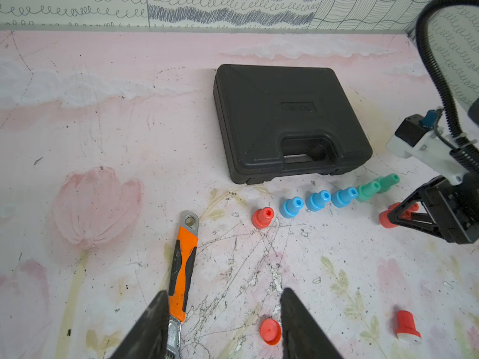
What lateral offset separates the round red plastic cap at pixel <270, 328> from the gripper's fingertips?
5.7 cm right or so.
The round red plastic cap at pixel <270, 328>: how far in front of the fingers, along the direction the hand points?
The round red plastic cap at pixel <270, 328>: 10.7 cm.
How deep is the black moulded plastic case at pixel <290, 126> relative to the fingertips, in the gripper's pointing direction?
The black moulded plastic case at pixel <290, 126> is 27.3 cm ahead.
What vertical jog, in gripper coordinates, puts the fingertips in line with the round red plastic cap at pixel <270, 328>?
The gripper's vertical error to the round red plastic cap at pixel <270, 328>, expressed in its own frame, is 19.9 cm down.
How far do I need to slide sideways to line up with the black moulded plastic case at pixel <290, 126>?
Looks like 9.9 cm right.
